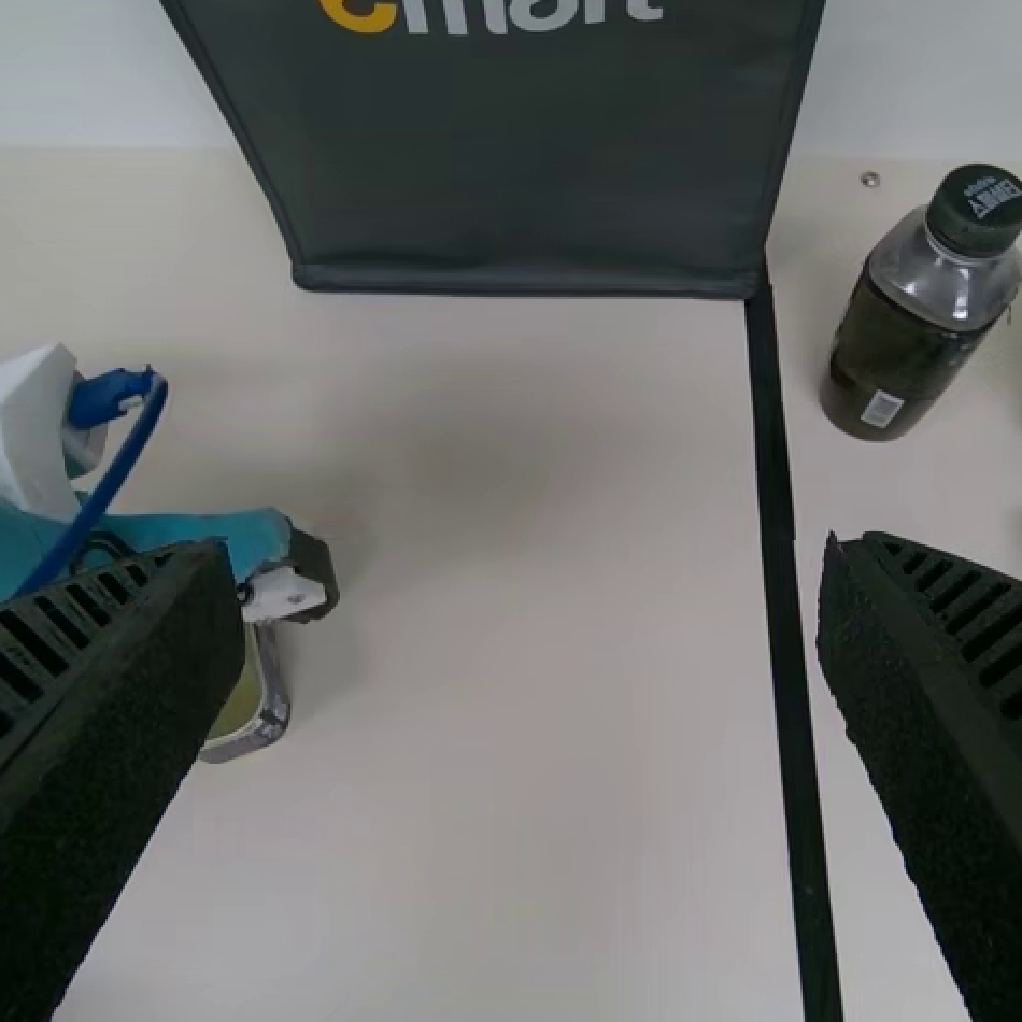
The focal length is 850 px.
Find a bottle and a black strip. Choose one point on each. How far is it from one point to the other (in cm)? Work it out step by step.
Bottle: pixel (941, 278), depth ≈ 39.4 cm
Black strip: pixel (816, 945), depth ≈ 39.0 cm
Difference in the image plane ≈ 31.7 cm
Depth difference = 39.4 − 39.0 = 0.4 cm
Straight-line distance = √(difference in the image plane² + depth difference²) = √(31.7² + 0.4²) = 31.7 cm
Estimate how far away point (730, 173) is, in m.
0.469
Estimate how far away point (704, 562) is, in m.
0.473
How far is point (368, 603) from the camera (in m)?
0.458
